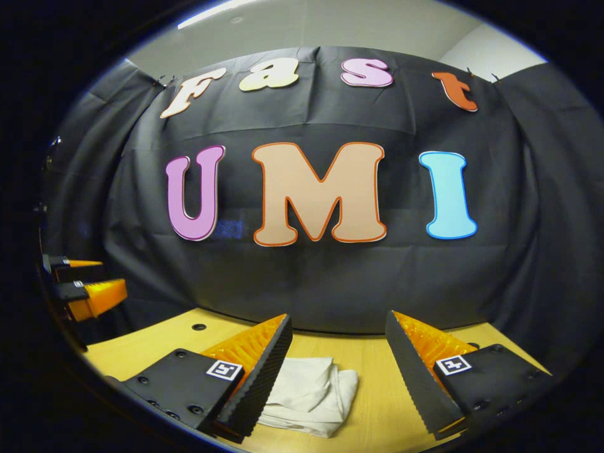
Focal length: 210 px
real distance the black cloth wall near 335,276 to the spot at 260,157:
17 in
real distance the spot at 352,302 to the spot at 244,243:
14 in
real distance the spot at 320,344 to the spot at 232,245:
17 in
